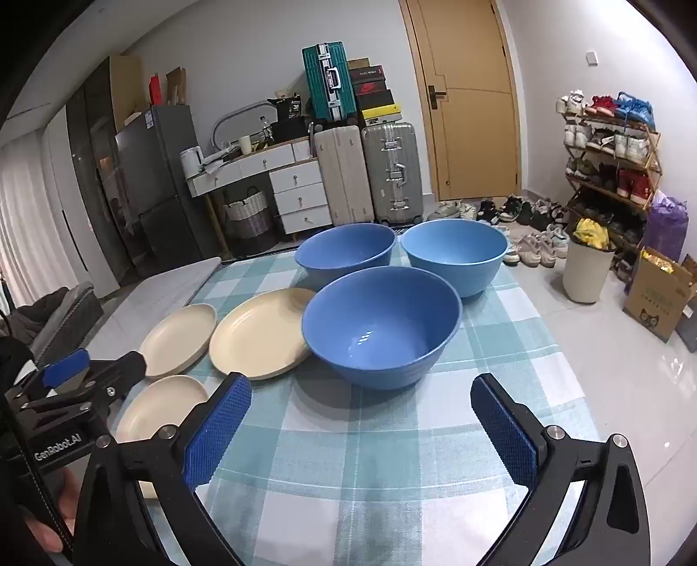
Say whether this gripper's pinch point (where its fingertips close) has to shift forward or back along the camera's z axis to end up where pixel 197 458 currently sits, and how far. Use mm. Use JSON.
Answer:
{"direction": "back", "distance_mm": 71}

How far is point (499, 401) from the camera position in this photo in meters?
0.081

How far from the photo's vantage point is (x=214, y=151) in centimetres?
174.4

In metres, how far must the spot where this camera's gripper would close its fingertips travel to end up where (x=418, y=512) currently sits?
0.159

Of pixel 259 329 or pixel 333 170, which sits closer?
pixel 259 329

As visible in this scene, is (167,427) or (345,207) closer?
(167,427)

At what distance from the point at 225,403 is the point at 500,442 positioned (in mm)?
99

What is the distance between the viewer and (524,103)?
1.564 metres

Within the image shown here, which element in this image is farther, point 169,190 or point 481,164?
point 481,164

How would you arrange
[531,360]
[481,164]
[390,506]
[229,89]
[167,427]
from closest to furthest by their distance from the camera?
[167,427], [390,506], [531,360], [229,89], [481,164]

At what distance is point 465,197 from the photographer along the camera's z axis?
84.79 inches

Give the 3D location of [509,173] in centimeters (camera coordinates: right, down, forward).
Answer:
(137.3, -119.6, 199.9)

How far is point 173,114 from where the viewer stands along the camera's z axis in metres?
1.291

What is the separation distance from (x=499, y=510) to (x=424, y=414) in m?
0.131

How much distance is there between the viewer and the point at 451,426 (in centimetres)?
23.8

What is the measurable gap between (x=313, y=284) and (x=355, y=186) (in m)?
1.340

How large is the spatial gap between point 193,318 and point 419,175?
1591 millimetres

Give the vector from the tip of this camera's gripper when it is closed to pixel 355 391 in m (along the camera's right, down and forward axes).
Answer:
(-0.008, 0.067, 0.166)

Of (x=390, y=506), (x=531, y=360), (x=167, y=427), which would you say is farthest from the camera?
(x=531, y=360)

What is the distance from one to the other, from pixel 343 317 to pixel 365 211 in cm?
154.9

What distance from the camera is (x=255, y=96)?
152.1 cm

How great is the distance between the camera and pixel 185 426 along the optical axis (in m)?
0.065

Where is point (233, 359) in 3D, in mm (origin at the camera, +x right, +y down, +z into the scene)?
(-190, 87, 360)

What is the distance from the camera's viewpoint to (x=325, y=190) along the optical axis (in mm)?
1656

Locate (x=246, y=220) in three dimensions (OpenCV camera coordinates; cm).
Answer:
(-81.8, -57.6, 172.2)

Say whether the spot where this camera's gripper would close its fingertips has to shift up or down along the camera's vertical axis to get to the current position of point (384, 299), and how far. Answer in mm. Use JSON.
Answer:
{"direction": "up", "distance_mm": 40}

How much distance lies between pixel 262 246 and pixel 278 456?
1.843 m
